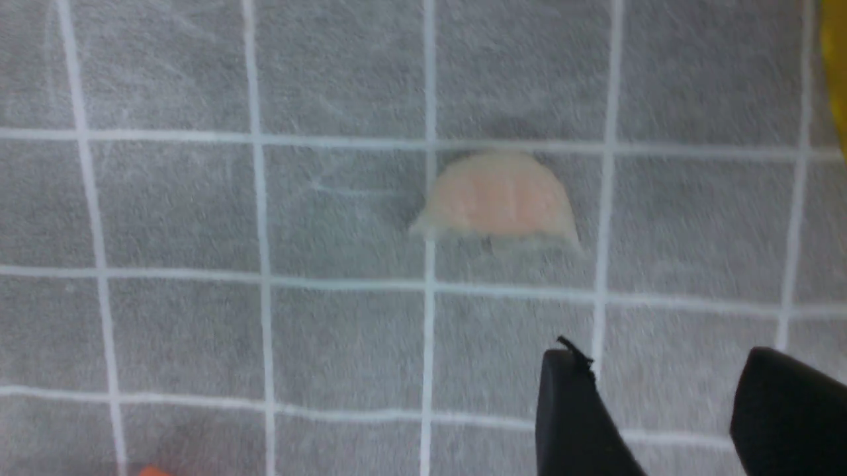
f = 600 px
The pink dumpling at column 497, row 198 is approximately 2.7 centimeters in width.
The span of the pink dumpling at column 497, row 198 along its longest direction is 3.9 centimeters.
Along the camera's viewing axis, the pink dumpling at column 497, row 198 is 16.1 centimeters out.
